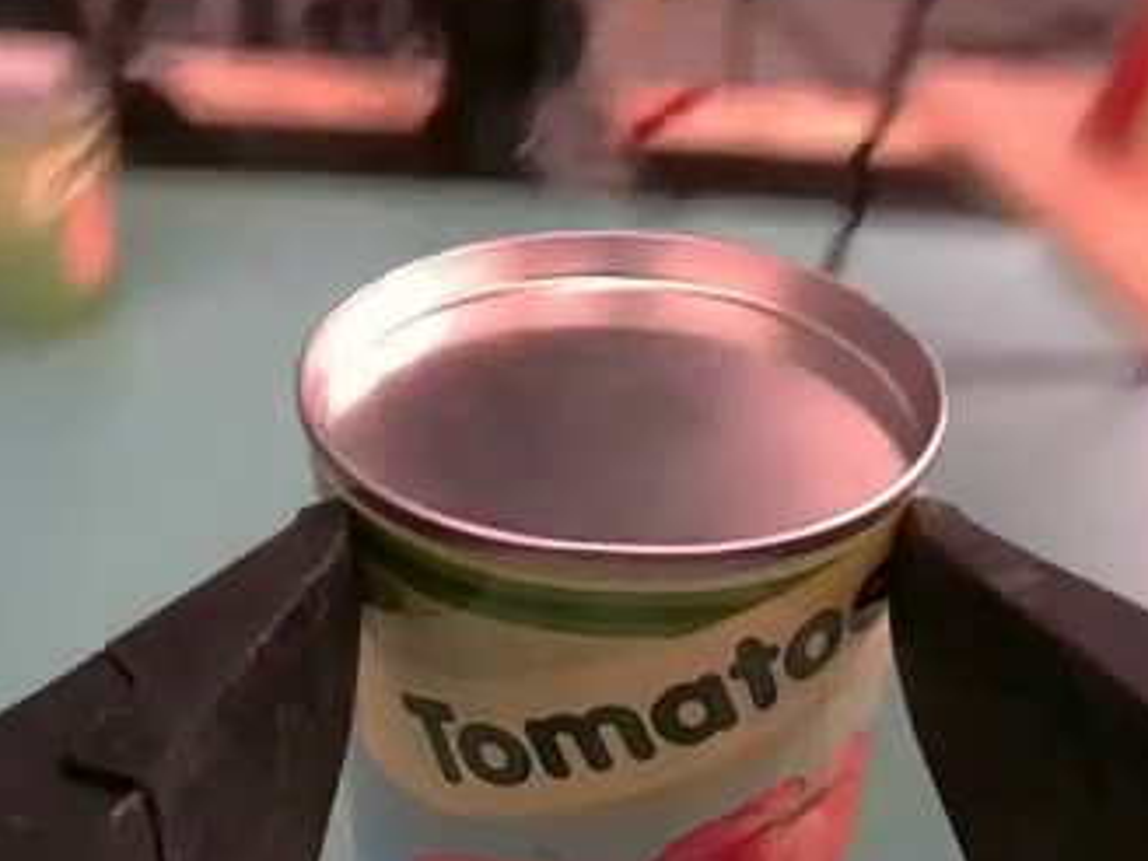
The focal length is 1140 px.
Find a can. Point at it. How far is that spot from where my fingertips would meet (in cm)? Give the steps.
Where the fingertips would meet: at (660, 564), depth ≈ 10.9 cm
Can: at (12, 134), depth ≈ 40.5 cm
Forward = object depth - fingertip depth = 40.5 - 10.9 = 29.6 cm
Right of the fingertips ≈ -20.3 cm
Down from the fingertips ≈ -10.3 cm
Straight-line distance = sqrt(forward^2 + right^2 + down^2) = sqrt(29.6^2 + (-20.3)^2 + (-10.3)^2) = 37.3 cm
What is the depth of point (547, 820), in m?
0.101
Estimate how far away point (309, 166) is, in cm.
58.1
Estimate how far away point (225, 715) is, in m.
0.070
